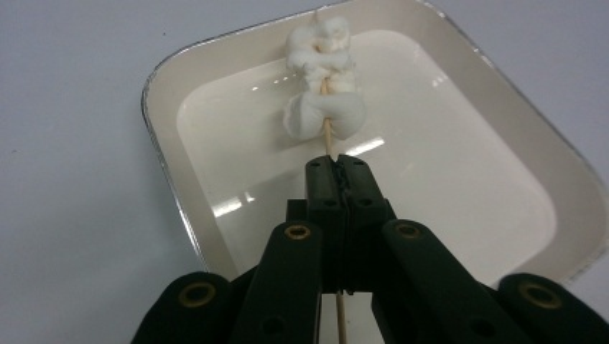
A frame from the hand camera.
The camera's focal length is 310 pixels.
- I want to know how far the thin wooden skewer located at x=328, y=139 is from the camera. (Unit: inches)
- 4.2 inches.
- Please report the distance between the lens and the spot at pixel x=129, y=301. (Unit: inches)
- 4.3 inches.
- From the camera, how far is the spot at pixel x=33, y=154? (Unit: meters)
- 0.128 meters.
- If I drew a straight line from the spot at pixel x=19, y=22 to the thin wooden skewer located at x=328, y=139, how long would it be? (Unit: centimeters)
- 17.4 centimeters.
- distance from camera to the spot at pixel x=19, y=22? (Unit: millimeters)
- 158 millimeters.
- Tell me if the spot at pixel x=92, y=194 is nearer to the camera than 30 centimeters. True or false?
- True.
